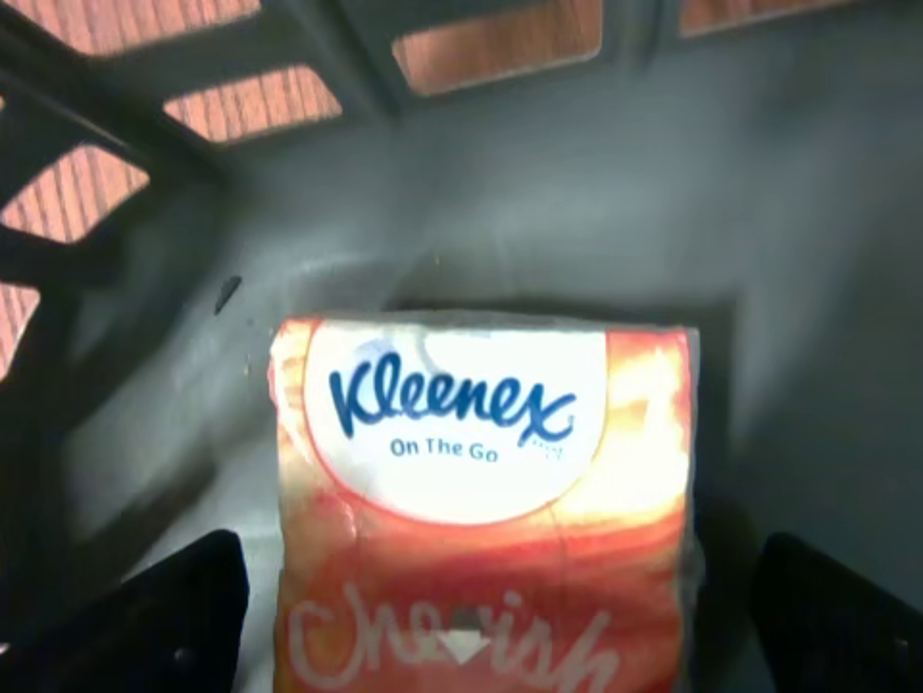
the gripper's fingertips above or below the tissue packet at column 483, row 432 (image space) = below
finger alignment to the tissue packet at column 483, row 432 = left by 0 millimeters / up by 31 millimeters
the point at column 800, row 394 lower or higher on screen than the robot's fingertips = higher
